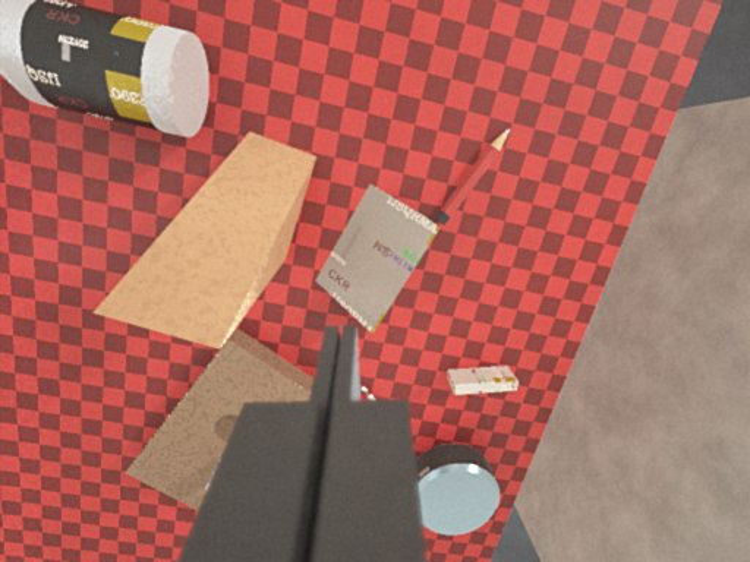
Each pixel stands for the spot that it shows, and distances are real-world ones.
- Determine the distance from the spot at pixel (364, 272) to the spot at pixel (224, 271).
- 12.3 centimetres
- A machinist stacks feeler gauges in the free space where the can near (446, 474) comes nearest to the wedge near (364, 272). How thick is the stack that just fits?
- 15.7 centimetres
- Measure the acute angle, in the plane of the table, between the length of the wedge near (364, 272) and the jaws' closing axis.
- 58°
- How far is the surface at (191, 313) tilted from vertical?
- 29°
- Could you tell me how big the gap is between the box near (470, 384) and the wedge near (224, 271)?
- 17.8 centimetres
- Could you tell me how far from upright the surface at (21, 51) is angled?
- 81°
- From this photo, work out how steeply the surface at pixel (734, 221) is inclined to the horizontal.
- 90°
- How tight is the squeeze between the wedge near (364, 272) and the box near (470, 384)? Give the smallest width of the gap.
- 9.4 centimetres
